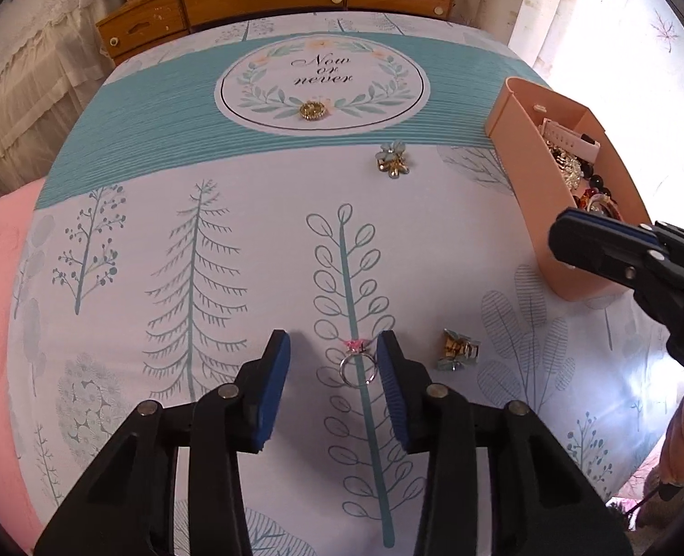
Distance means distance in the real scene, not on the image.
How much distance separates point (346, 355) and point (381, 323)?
2.2cm

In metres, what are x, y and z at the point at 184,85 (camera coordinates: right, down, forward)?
(-0.160, -0.193, 0.201)

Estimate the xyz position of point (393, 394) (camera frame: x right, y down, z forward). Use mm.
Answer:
(17, 40, 88)

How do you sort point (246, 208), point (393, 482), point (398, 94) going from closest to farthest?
point (393, 482) → point (246, 208) → point (398, 94)

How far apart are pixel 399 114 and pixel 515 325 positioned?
0.168 m

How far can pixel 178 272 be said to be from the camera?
13.6 centimetres

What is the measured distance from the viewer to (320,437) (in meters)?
0.112

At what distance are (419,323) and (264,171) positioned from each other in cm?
12.6

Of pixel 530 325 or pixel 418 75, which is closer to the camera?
pixel 530 325

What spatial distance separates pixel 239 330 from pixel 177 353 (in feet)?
0.120

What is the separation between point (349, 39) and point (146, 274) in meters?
0.316

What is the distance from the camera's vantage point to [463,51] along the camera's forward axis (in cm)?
24.6

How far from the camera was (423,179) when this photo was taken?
0.531 feet

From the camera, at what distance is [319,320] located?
0.131 m

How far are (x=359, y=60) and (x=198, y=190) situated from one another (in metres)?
0.200

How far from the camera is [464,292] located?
0.138 m

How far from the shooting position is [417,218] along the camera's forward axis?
5.98 inches

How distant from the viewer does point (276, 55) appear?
0.218 m

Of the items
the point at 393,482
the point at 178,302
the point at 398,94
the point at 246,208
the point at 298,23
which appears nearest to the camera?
the point at 393,482

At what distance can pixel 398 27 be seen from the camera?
262mm

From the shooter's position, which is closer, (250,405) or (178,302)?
(250,405)

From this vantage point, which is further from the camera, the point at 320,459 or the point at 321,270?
the point at 321,270

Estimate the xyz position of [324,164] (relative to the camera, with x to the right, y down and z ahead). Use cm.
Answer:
(-1.0, -7.0, 16.3)
